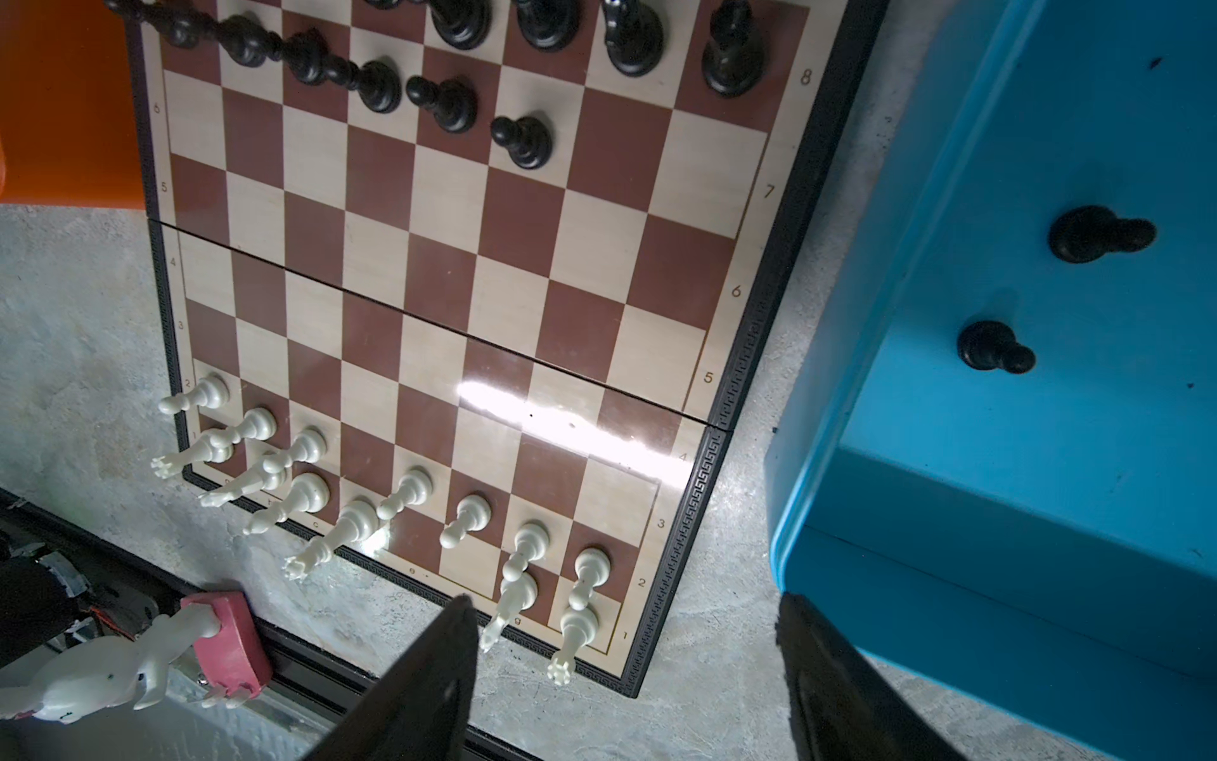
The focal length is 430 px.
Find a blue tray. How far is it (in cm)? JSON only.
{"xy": [995, 511], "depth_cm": 16.0}
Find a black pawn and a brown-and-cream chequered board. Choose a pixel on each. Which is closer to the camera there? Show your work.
Black pawn: at (1088, 233), depth ≈ 12.5 cm
Brown-and-cream chequered board: at (589, 262), depth ≈ 15.8 cm
Depths: 12.5 < 15.8
Answer: black pawn
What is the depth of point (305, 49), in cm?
15.5
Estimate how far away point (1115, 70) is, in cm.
12.1
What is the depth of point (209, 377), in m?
0.221
